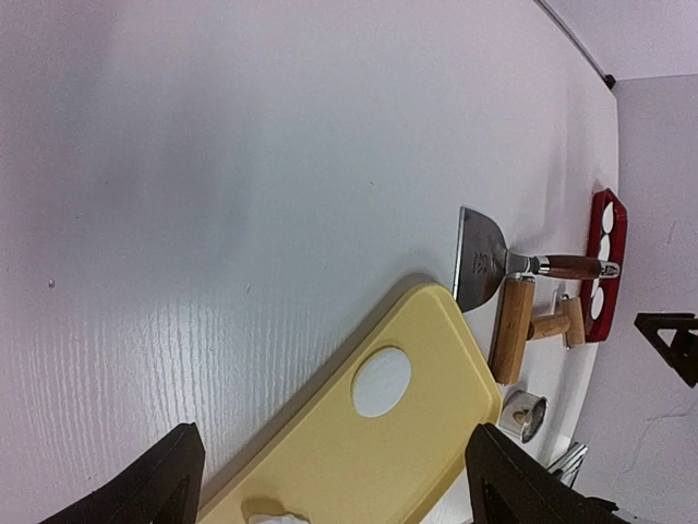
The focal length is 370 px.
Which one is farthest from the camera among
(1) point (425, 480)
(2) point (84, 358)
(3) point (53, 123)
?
(1) point (425, 480)

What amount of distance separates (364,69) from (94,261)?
20.4 cm

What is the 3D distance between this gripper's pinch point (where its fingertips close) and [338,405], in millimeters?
162

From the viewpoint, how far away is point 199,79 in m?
0.175

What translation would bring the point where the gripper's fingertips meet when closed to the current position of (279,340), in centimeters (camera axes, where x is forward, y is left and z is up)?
(12.6, 3.7, 0.0)

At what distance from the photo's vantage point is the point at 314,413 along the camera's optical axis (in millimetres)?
236

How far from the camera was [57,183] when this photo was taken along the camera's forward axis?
0.470ft

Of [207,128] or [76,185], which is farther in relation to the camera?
[207,128]

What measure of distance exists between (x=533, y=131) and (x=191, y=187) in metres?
0.353

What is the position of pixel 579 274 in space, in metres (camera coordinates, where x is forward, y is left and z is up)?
(0.332, -0.250, -0.020)

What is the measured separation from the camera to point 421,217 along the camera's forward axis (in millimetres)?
271

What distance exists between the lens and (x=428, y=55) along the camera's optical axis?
26.1 cm

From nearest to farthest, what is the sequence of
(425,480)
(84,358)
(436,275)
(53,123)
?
(53,123) → (84,358) → (436,275) → (425,480)

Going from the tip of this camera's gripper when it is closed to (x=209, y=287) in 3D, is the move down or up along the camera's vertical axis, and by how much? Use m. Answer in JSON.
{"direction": "up", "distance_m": 0.034}

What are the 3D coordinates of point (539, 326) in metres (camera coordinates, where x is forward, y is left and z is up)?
(0.350, -0.211, -0.076)

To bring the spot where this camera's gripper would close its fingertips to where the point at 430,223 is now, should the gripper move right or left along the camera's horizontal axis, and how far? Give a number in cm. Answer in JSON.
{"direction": "right", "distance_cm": 6.9}

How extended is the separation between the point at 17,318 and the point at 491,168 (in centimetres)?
36.6

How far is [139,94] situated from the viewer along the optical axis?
160 millimetres

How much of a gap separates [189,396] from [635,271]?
0.723 metres

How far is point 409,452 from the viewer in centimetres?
29.6

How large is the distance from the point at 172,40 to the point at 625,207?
69.5 centimetres

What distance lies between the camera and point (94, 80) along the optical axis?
14.5 centimetres

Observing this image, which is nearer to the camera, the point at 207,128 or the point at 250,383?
the point at 207,128

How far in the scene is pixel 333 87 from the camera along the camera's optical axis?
220mm

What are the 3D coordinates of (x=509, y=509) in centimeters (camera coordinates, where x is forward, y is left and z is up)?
(6.9, -4.1, -6.1)

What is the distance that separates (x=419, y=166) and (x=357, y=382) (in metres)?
0.162

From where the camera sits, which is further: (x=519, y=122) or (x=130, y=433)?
(x=519, y=122)
